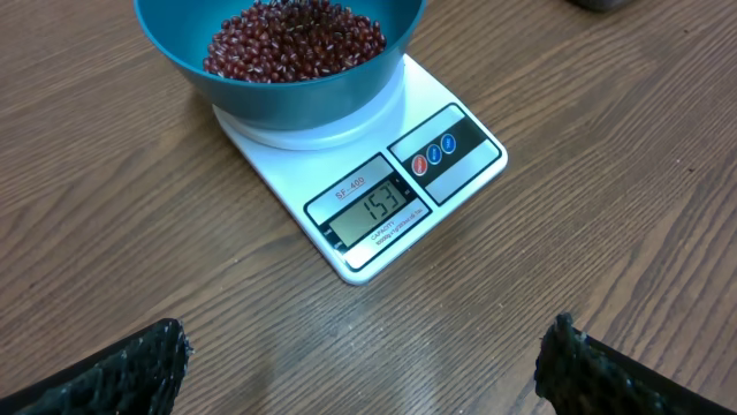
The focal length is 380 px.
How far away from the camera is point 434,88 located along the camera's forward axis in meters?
0.286

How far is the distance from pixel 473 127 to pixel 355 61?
0.323ft

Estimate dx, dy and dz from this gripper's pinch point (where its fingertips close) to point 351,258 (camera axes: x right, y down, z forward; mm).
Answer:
(-10, -3, 139)

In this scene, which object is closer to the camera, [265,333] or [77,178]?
[265,333]

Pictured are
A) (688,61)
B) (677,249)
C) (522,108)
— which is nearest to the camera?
(677,249)

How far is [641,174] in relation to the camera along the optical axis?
11.32 inches

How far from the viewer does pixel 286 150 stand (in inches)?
10.14

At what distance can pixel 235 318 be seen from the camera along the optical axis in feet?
0.762

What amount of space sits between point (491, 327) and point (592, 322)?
6.7cm

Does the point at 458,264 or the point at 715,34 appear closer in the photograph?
the point at 458,264

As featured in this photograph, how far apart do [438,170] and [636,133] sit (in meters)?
0.179

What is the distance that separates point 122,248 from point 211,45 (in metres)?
0.151

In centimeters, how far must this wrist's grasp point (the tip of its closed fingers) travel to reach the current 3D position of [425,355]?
14.7

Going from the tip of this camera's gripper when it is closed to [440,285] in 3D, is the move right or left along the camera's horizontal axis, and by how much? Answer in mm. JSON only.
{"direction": "right", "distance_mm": 47}

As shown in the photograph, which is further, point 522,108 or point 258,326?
point 522,108

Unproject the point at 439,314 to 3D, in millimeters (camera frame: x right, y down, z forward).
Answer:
(44, 67, 238)

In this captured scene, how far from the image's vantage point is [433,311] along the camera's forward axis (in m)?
0.238

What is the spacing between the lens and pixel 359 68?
0.610 ft

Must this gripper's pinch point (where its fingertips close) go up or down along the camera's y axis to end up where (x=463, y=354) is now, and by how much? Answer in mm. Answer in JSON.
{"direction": "down", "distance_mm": 55}

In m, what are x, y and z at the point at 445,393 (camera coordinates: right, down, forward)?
(0.044, 0.108, 0.219)

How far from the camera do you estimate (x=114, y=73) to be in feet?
1.026

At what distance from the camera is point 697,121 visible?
12.24 inches

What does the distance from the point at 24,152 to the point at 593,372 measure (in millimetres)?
374

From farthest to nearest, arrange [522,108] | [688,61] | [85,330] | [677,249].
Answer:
[688,61], [522,108], [677,249], [85,330]

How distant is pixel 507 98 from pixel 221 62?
225 millimetres

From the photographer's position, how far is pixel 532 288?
0.810ft

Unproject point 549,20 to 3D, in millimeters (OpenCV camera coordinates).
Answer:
(173, -182, 357)
